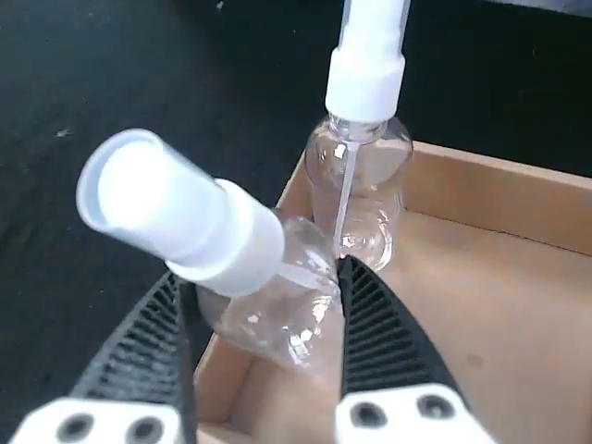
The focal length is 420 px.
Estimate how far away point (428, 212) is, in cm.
23.1
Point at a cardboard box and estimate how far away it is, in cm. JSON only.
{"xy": [490, 268], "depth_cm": 21.4}
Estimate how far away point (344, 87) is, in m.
0.130
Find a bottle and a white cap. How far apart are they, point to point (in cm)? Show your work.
Bottle: at (262, 270), depth ≈ 10.5 cm
White cap: at (366, 68), depth ≈ 12.4 cm
Offset in the image plane ≈ 6.5 cm
Depth offset = 12.4 − 10.5 = 1.9 cm
Straight-line distance = √(offset in the image plane² + depth offset²) = √(6.5² + 1.9²) = 6.8 cm
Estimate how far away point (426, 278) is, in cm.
21.7
